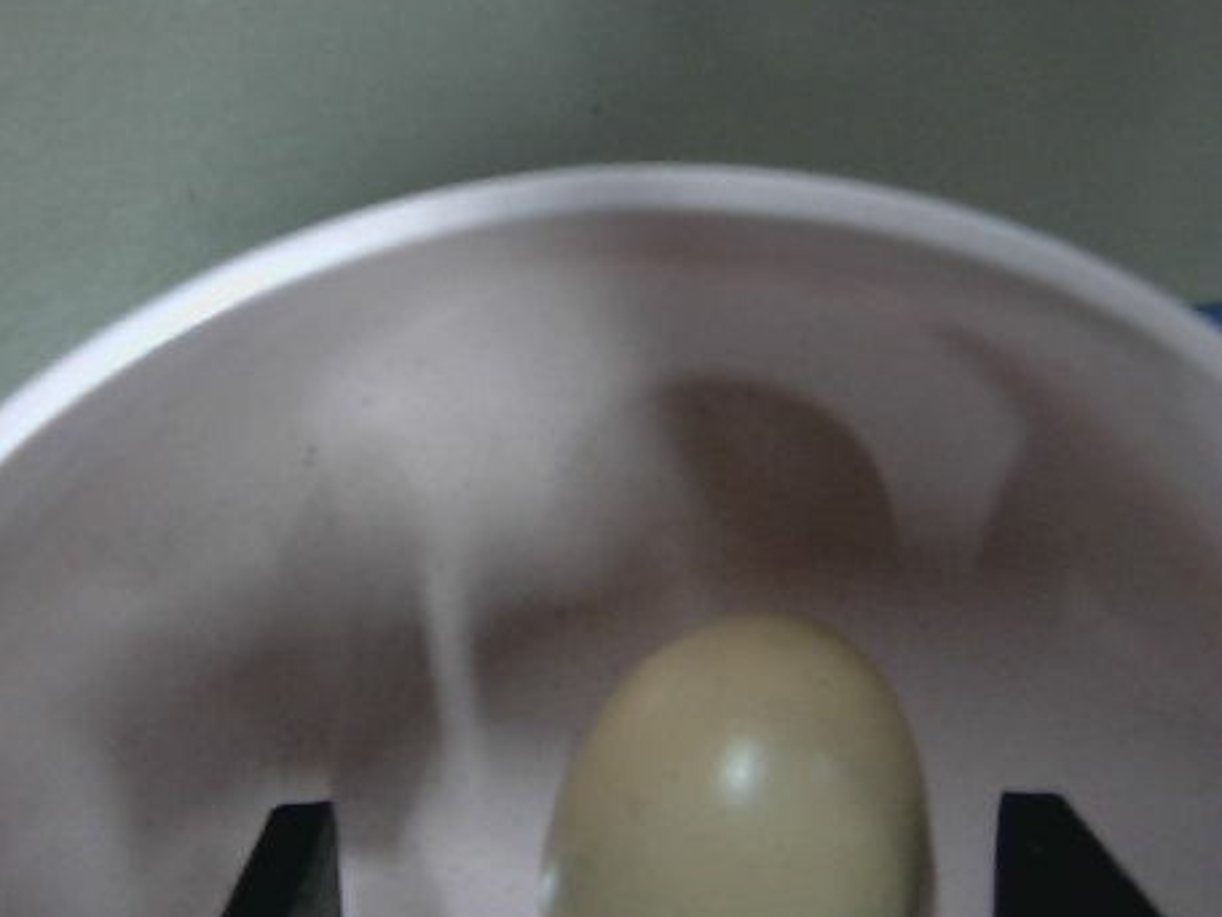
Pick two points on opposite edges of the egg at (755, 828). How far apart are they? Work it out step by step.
Actual size ≈ 4.1 cm
Edge pixels: (550, 828), (923, 828)
Size in pixels = 923 - 550 = 373 px
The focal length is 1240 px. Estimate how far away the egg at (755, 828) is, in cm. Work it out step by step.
Depth = focal length · actual size / size in pixels = 1240 · 4.1 / 373 = 13.6 cm
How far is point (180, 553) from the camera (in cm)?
13.3
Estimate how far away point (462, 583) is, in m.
0.156
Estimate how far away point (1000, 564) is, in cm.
14.4
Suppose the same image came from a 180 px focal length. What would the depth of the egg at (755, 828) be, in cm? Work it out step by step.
Depth = focal length · actual size / size in pixels = 180 · 4.1 / 373 = 2.0 cm
